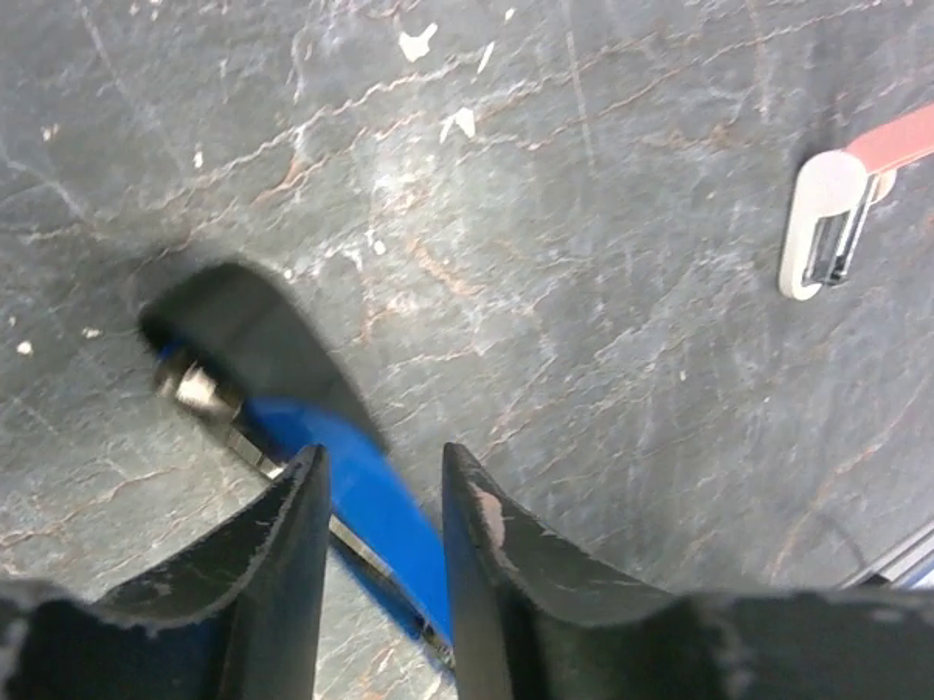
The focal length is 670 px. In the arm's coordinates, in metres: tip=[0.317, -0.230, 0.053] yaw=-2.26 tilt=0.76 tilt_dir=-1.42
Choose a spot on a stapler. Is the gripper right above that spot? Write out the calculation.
Stapler: at (252, 373)
Going straight down, the gripper lands at: (329, 419)
Error right in the picture ≈ -0.020 m
Error up in the picture ≈ 0.016 m
Picture right, in the arm's axes = (cos(yaw), sin(yaw)) = (cos(-2.26), sin(-2.26)) = (-0.636, -0.772)
Picture up, in the arm's axes = (-sin(yaw), cos(yaw)) = (0.772, -0.636)
Move = error right * picture right + error up * picture up = -0.020 * (-0.636, -0.772) + 0.016 * (0.772, -0.636) = (0.025, 0.005) m
Target = tip + move = (0.317, -0.230) + (0.025, 0.005) = (0.342, -0.225) m
Distance to move = sqrt(0.025^2 + 0.005^2) = 0.025 m
Lined up (within 0.02 m)? 0.025 >= 0.02, so no
